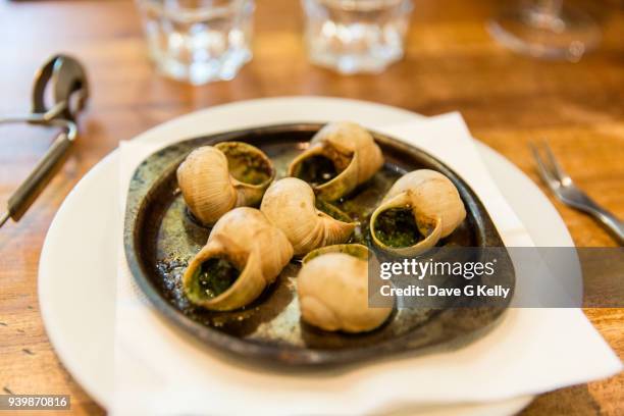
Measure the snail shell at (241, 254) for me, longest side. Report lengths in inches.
1.8

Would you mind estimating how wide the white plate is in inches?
8.5

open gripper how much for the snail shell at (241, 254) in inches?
1.2

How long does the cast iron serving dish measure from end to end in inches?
6.5

